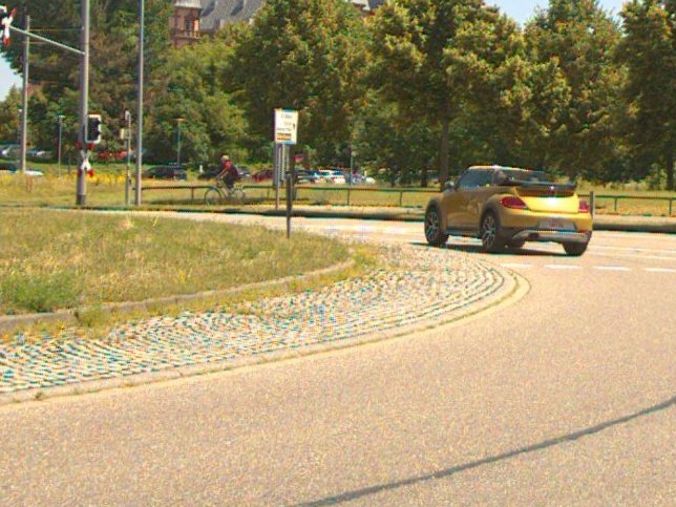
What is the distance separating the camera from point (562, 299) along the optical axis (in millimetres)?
18409

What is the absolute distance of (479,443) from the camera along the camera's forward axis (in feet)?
29.5

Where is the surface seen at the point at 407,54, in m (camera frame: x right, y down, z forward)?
(2.26, -6.20, 55.20)

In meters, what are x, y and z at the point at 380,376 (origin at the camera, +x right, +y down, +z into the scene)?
(0.29, 0.79, 11.53)

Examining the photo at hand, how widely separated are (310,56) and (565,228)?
4236cm

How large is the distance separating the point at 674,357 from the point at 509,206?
15.3 meters

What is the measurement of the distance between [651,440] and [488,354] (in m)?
3.75

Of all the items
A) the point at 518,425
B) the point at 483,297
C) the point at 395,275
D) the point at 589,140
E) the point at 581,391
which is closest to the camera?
the point at 518,425

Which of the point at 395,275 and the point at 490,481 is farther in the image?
the point at 395,275

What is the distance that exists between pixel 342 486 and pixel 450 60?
49.0 m

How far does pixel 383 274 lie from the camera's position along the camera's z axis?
19657mm

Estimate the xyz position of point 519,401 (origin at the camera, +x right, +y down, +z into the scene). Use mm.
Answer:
(1122, 872, 10510)

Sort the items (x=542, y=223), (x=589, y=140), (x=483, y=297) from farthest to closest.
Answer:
1. (x=589, y=140)
2. (x=542, y=223)
3. (x=483, y=297)

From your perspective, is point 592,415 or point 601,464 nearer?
point 601,464

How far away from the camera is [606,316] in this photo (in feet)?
53.4

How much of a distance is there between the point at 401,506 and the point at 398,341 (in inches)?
245

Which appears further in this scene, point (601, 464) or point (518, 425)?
point (518, 425)

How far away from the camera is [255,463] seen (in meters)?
8.22

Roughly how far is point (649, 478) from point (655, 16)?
137 ft

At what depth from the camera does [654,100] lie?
1994 inches

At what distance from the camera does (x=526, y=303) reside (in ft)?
57.4

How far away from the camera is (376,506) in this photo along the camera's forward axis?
7.43 meters

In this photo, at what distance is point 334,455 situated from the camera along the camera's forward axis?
8.60m
